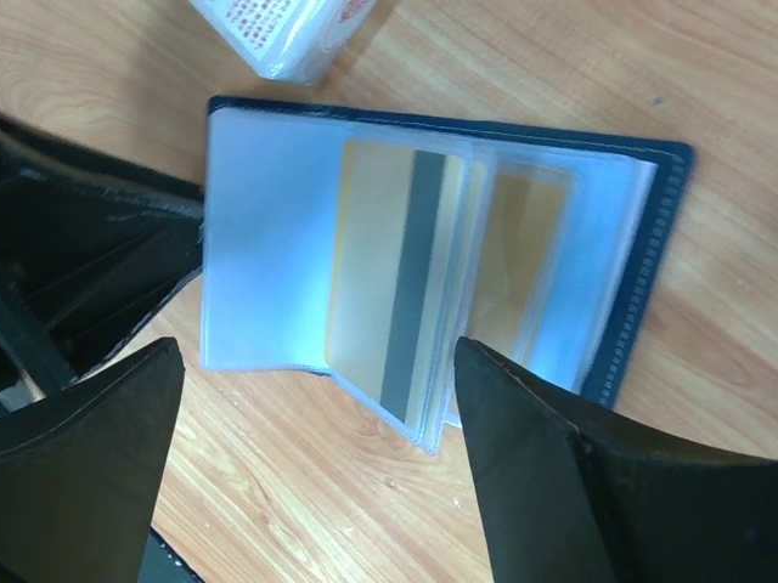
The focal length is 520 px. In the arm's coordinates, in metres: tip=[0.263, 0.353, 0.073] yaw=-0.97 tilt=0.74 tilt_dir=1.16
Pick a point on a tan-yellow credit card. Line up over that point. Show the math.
Tan-yellow credit card: at (395, 221)
Going straight down, the gripper lands at: (351, 311)
Gap right in the image ≈ 0.018 m
Gap up in the image ≈ 0.034 m
Image right, in the arm's axes = (cos(yaw), sin(yaw)) = (cos(-0.97), sin(-0.97)) = (0.565, -0.825)
Image up, in the arm's axes = (-sin(yaw), cos(yaw)) = (0.825, 0.565)
Move = gap right × image right + gap up × image up = 0.018 × (0.565, -0.825) + 0.034 × (0.825, 0.565) = (0.038, 0.004) m
New position = tip + move = (0.263, 0.353) + (0.038, 0.004) = (0.301, 0.357) m
Distance to move = √(0.038² + 0.004²) = 0.038 m
Lined up already (within 0.02 m)? 0.038 ≥ 0.02, so no
